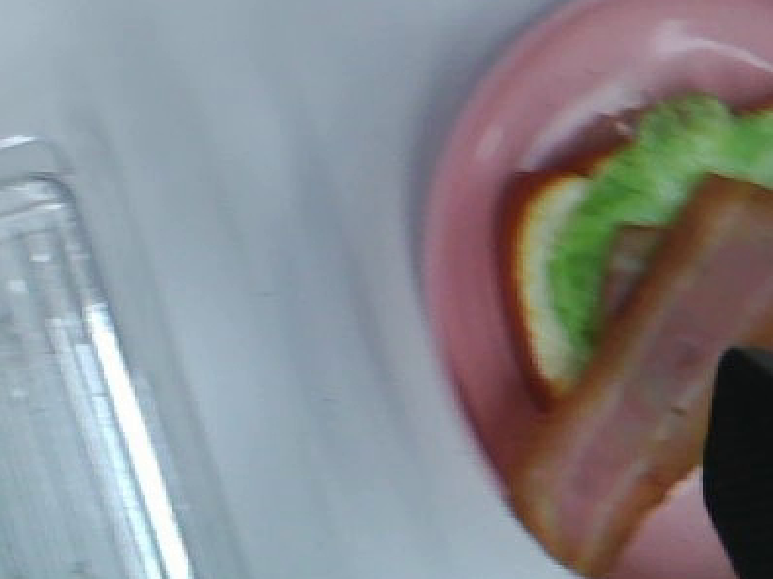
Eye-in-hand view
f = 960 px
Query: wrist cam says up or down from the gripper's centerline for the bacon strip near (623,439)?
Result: Down.
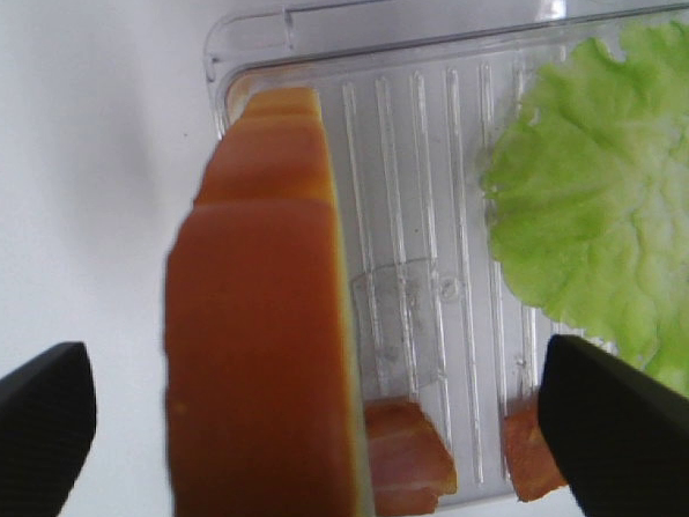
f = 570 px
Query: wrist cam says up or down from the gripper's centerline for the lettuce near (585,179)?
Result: Up.
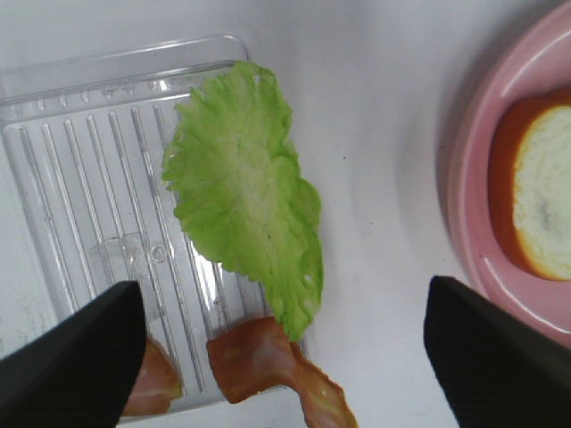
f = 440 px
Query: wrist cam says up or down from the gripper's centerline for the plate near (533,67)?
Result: Up.
